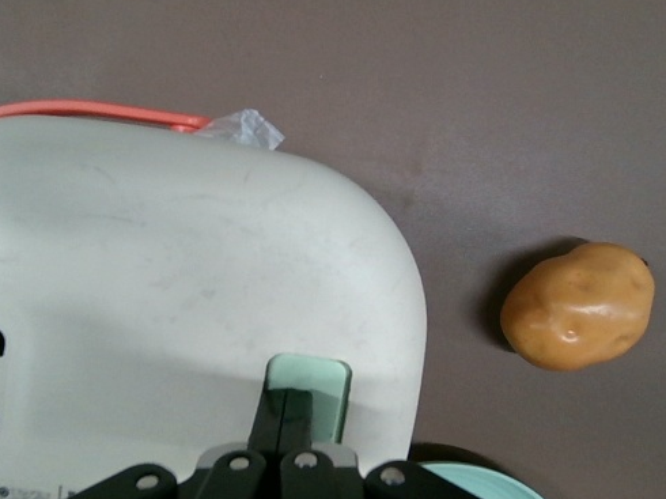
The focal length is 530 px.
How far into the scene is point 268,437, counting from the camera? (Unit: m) approximately 0.127 m
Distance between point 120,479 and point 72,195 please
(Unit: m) approximately 0.084 m
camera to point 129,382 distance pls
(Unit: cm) approximately 15.4 cm
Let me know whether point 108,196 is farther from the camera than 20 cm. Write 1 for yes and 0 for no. 0
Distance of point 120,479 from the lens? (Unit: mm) approximately 103 mm
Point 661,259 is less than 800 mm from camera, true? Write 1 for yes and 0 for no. 1
